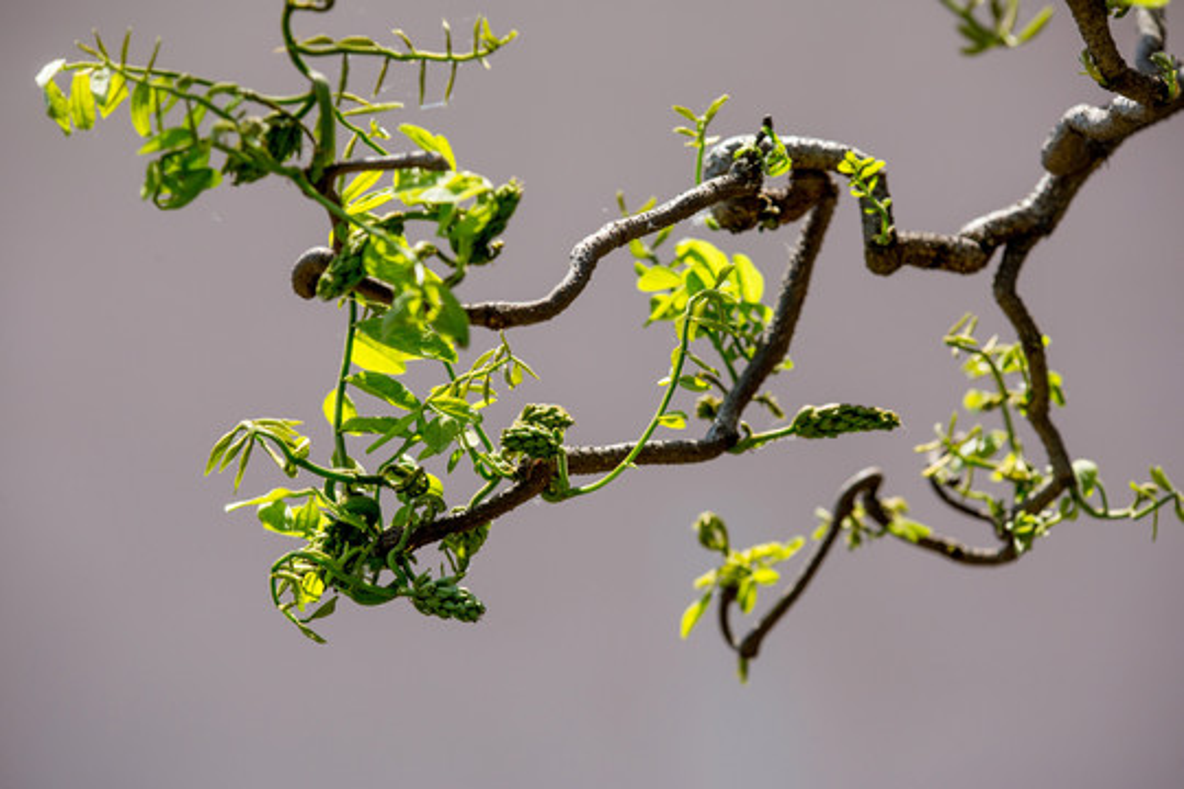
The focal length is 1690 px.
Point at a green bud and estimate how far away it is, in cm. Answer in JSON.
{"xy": [840, 419], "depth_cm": 64.0}
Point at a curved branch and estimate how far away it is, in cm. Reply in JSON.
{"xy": [617, 239], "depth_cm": 57.9}
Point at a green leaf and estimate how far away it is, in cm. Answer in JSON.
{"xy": [406, 338], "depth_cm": 58.6}
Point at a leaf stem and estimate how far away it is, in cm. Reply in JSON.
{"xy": [343, 389], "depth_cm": 59.8}
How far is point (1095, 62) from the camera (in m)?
0.62
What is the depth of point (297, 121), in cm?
51.3
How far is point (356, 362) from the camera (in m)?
0.61
